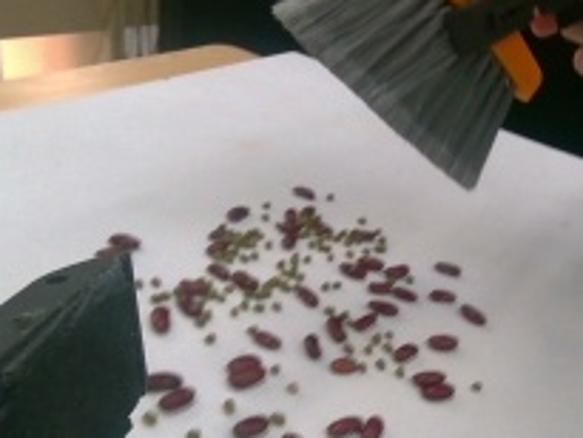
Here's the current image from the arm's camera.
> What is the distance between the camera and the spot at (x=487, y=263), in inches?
15.0 in
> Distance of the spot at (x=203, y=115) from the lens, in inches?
20.9 in
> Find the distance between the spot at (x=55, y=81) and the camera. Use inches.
23.5 in
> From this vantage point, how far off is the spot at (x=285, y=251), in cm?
36.7 cm
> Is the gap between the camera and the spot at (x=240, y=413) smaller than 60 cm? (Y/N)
Y
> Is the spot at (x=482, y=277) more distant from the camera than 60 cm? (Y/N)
N
